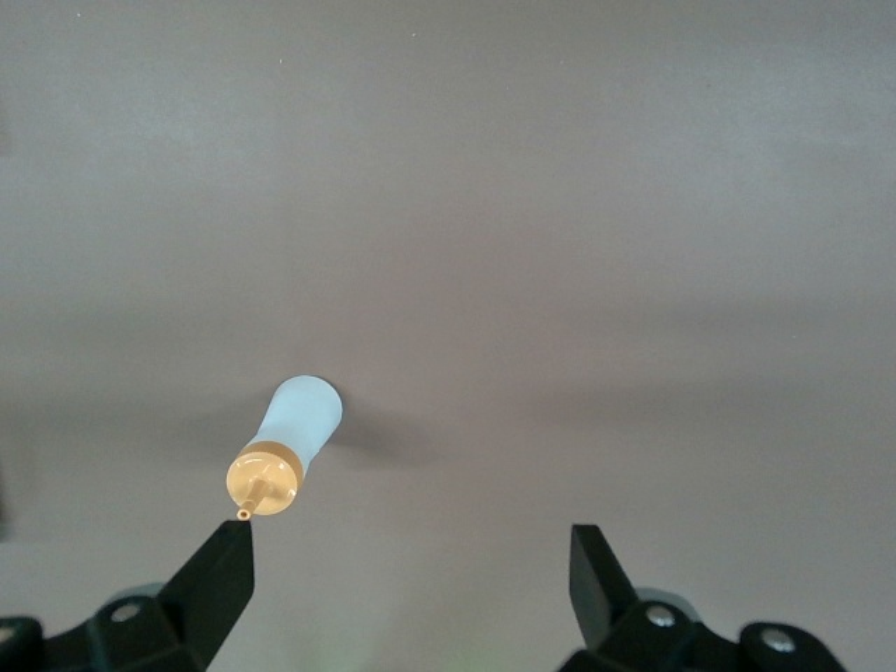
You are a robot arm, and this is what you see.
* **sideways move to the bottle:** Left 5 inches
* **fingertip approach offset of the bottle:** 9 inches
